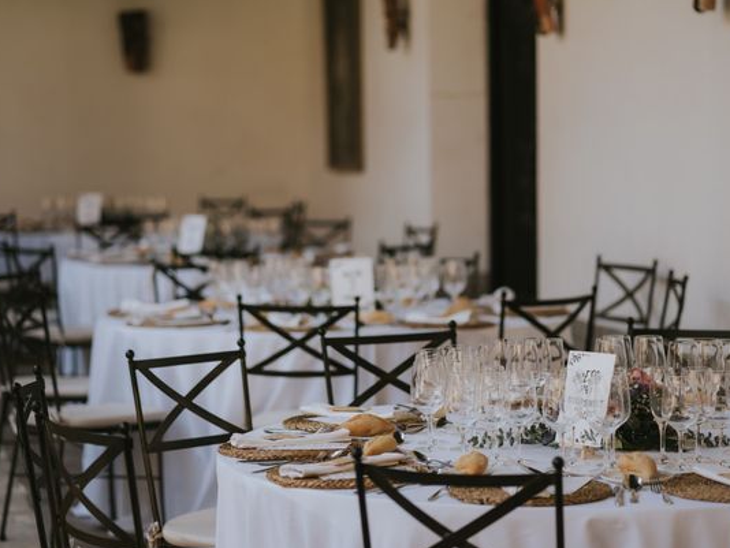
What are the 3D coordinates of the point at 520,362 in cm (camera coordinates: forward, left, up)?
(361, -40, -23)

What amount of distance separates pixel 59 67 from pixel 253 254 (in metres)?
5.44

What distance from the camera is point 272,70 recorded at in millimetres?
13922

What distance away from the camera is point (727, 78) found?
6116 mm

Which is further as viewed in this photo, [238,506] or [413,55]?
[413,55]

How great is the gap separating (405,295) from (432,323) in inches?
24.8

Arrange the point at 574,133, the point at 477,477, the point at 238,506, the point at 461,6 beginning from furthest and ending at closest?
the point at 461,6, the point at 574,133, the point at 238,506, the point at 477,477

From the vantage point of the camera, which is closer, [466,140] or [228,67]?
[466,140]

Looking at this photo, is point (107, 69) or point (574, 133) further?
point (107, 69)

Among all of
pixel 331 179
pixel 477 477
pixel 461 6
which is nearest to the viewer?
pixel 477 477

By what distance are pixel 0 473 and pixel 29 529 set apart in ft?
3.72

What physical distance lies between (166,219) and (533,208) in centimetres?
321

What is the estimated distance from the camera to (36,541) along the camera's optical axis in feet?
19.1

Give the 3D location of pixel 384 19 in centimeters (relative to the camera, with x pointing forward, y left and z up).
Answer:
(1111, -16, 204)

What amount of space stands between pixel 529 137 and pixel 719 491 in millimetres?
7154

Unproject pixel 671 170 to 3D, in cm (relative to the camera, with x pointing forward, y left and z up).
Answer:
(677, -149, 51)

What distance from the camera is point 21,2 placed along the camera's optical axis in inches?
517

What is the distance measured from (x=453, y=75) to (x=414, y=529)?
7.66 meters

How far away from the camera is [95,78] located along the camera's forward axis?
44.2ft

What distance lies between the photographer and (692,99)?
21.4 feet

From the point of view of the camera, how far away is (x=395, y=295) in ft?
22.0

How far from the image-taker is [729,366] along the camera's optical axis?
3561mm

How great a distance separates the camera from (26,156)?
13246 mm
